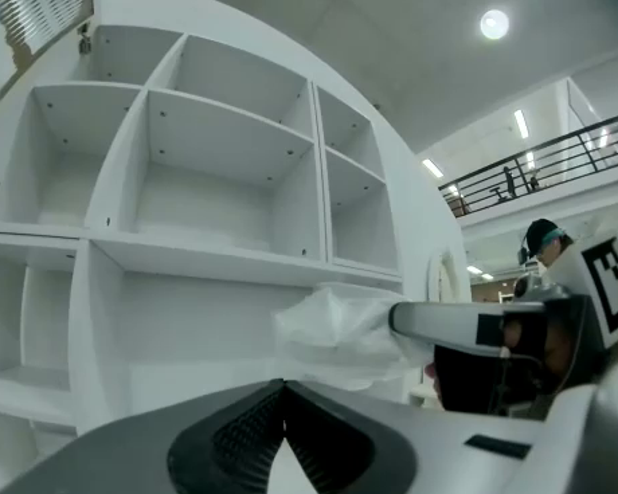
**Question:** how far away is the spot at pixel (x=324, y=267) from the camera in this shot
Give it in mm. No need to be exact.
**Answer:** 409 mm

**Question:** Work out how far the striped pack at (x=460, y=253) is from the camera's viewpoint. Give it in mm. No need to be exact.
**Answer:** I can't spot any striped pack.

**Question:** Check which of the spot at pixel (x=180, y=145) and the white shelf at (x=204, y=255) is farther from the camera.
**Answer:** The spot at pixel (x=180, y=145)

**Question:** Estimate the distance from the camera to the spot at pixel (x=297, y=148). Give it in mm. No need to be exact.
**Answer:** 514 mm

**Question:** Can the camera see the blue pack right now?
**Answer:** No

